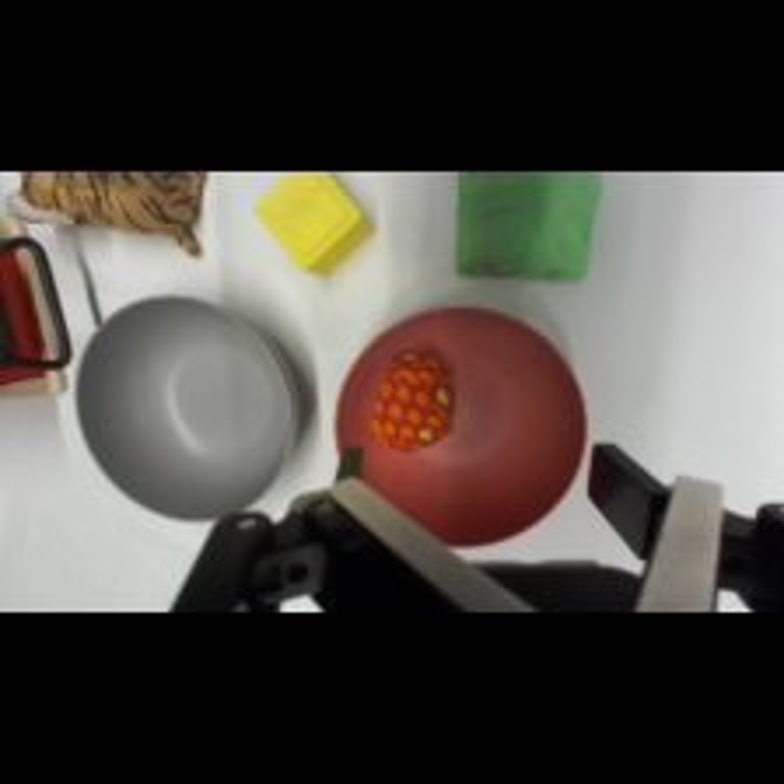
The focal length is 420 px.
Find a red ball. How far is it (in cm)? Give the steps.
Location: (414, 400)
Endpoints: (413, 351), (413, 449)
Size in pixels = 449 - 351 = 98 px
Real size ~ 7.3 cm
Depth = focal length * real size / size in pixels = 420 * 7.3 / 98 = 31.3 cm
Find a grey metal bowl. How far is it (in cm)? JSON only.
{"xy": [183, 407], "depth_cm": 37.7}
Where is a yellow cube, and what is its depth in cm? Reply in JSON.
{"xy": [313, 222], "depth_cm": 28.7}
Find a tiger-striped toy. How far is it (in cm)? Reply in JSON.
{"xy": [124, 201], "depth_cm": 29.3}
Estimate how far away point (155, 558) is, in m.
0.415
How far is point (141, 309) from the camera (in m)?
0.310
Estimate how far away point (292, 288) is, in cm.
34.6
